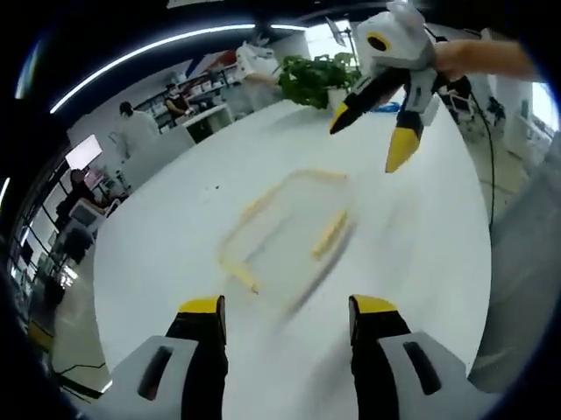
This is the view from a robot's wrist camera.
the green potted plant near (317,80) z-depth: 55.1 centimetres
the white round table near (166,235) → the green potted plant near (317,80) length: 68.5 centimetres
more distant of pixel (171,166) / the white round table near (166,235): pixel (171,166)
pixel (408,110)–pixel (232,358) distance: 33.0 centimetres
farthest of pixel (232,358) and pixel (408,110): pixel (232,358)
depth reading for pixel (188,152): 84.1 centimetres
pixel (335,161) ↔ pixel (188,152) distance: 78.3 centimetres
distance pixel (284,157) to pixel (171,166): 63.1 centimetres
